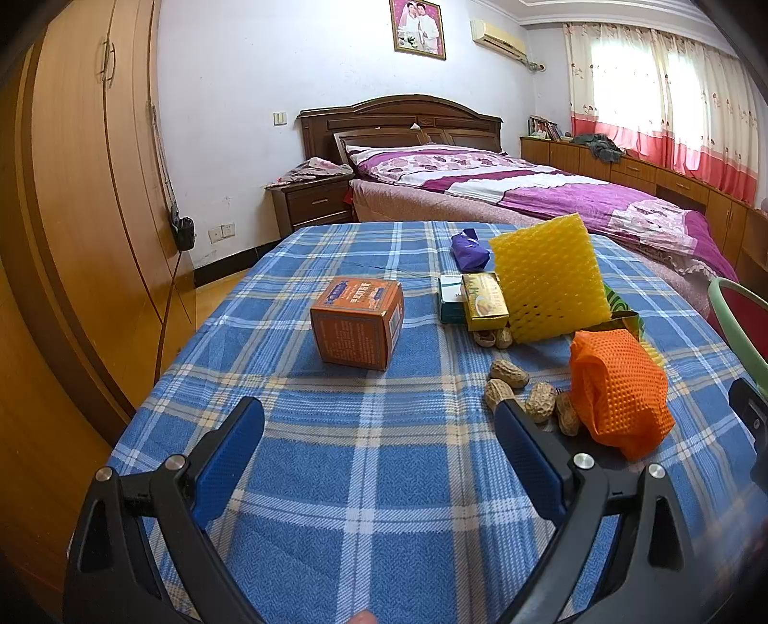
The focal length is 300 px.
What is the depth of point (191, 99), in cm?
114.2
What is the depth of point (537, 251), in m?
0.181
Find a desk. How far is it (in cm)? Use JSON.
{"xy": [336, 456], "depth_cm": 13.9}
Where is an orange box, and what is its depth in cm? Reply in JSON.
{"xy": [358, 321], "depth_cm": 17.3}
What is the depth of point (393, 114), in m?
1.864
